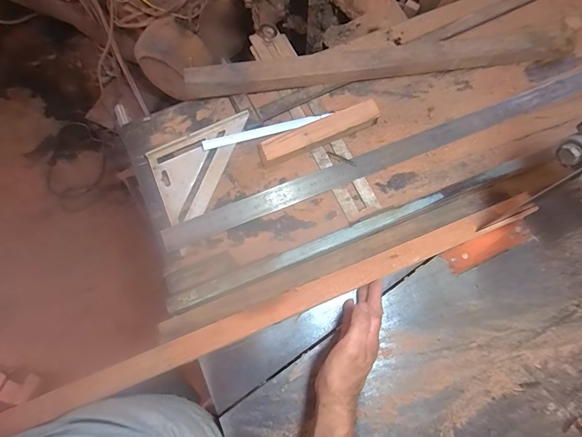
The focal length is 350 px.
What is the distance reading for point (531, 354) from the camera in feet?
1.624

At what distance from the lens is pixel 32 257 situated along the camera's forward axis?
146.4 centimetres

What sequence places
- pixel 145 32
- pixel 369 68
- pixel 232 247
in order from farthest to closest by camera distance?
pixel 145 32
pixel 369 68
pixel 232 247

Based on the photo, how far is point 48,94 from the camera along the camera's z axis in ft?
5.263

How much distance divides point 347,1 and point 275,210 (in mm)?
625

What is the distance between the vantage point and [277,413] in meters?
0.477

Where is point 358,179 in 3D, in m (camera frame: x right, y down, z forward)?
(0.112, -0.065, 0.583)

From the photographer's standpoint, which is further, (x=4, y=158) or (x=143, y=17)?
(x=4, y=158)

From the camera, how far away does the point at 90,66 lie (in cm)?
149.9

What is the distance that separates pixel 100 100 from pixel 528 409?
176.3cm

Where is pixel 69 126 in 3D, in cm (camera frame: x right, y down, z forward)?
(-99.8, -41.2, 157.8)

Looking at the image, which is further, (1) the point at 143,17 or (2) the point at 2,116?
(2) the point at 2,116

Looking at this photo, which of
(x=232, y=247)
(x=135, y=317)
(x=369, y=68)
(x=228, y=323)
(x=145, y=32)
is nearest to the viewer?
(x=228, y=323)

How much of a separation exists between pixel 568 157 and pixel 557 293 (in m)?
0.280

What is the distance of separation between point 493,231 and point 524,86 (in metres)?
0.300

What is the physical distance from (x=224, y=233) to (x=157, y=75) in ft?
3.008

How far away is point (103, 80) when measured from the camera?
4.937 feet

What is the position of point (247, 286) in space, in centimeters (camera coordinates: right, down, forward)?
(-6.4, 9.9, 51.3)

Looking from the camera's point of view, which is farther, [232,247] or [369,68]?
[369,68]

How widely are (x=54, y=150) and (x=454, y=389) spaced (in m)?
1.747

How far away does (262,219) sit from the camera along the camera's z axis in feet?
1.846

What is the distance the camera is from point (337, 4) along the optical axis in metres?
0.909

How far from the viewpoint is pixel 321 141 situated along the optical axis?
594 millimetres
